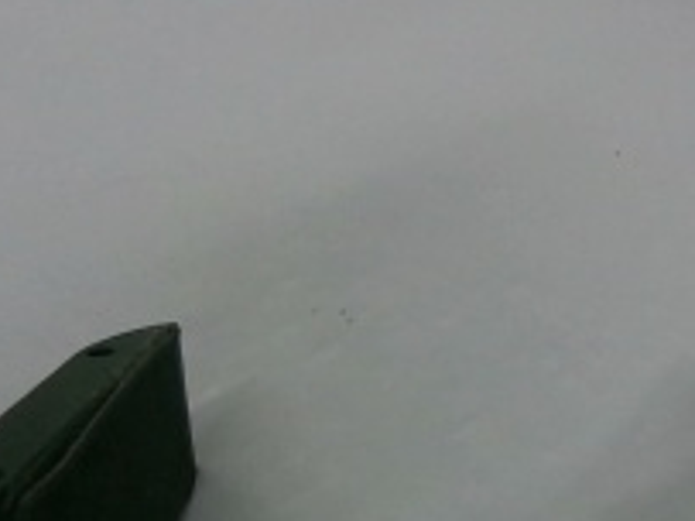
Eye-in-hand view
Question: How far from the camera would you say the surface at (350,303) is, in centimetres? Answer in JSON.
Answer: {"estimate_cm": 11.3}

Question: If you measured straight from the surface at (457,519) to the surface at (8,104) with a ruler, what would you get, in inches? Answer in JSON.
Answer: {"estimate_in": 4.2}

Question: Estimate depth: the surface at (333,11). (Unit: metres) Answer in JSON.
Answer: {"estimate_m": 0.151}

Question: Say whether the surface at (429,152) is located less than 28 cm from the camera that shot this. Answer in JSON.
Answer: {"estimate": true}

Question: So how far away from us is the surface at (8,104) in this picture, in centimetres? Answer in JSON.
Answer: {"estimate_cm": 14.1}

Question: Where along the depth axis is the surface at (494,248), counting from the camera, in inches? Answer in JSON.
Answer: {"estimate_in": 4.6}

